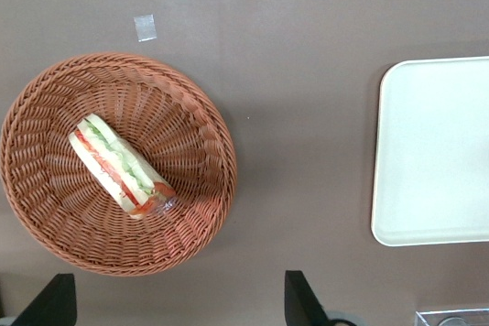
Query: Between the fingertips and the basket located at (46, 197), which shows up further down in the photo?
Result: the fingertips
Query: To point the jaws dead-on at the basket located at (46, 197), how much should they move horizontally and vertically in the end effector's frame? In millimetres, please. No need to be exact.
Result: left 204, then down 70
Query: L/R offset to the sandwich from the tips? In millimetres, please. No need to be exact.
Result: left 80
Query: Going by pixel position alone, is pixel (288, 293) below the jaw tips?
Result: yes
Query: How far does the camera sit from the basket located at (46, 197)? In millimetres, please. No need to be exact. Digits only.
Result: 488
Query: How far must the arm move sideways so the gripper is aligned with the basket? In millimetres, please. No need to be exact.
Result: left 204
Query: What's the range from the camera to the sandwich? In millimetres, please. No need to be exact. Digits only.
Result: 397
